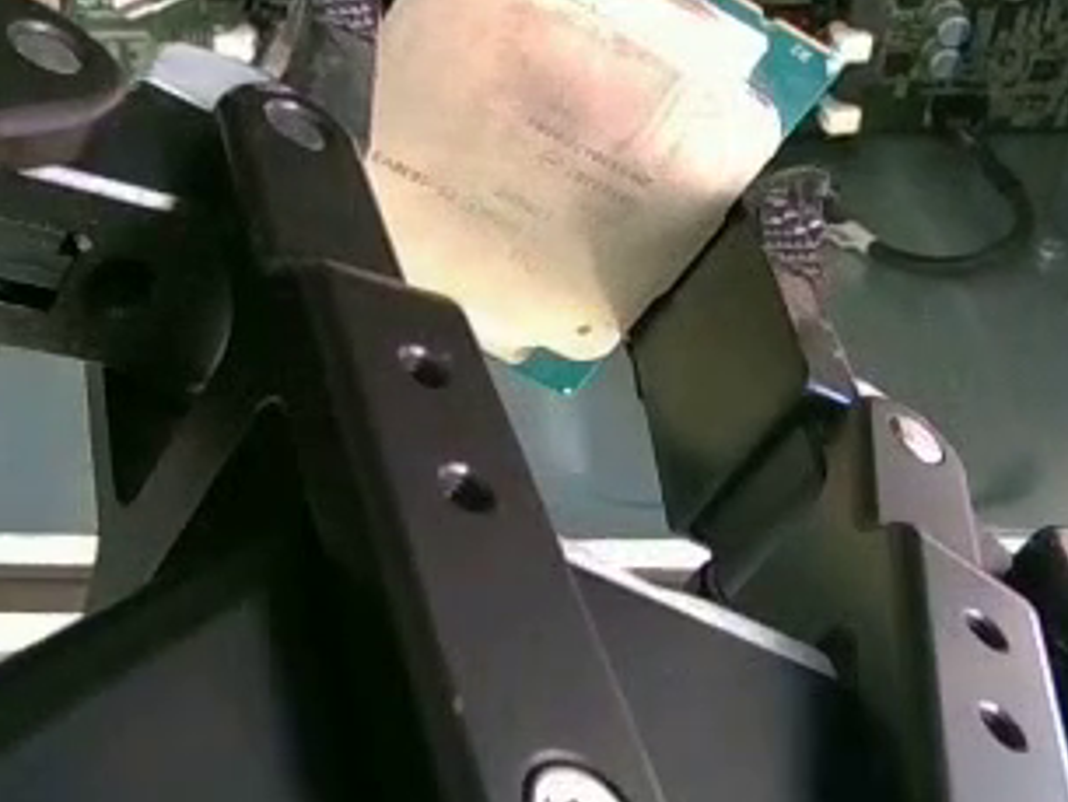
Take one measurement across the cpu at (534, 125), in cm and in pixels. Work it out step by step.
Real size ~ 4.1 cm
Edges: (379, 32), (715, 234)
Size in the image = sqrt((715 - 379)**2 + (234 - 32)**2) = 392 px
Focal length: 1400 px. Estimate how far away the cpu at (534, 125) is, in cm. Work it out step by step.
Distance = focal length * real size / size in the image = 1400 * 4.1 / 392 = 14.6 cm
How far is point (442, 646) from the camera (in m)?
0.068
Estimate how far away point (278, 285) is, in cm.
9.2
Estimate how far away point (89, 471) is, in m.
0.255
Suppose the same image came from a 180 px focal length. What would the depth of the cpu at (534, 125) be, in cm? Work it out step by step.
Distance = focal length * real size / size in the image = 180 * 4.1 / 392 = 1.9 cm
